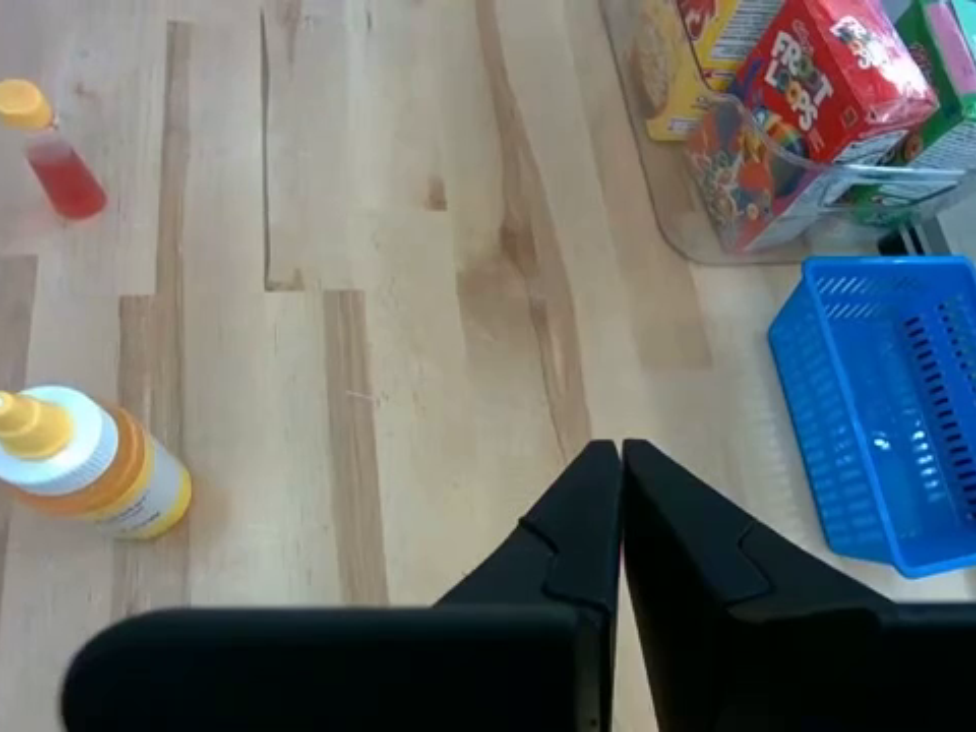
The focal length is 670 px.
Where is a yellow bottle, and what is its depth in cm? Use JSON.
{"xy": [66, 448], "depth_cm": 17.4}
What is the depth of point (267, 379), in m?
0.29
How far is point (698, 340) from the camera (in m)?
0.36
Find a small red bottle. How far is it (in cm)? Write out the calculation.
Position in the image: (70, 184)
Endpoints: (5, 80), (90, 217)
Apparent span = √((90 − 5)² + (217 − 80)²) = 161 px
Real span ≈ 6.5 cm
Distance = focal length × real span / apparent span = 670 × 6.5 / 161 = 27.0 cm
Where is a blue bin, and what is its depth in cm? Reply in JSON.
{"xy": [942, 499], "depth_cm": 36.3}
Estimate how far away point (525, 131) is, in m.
0.38
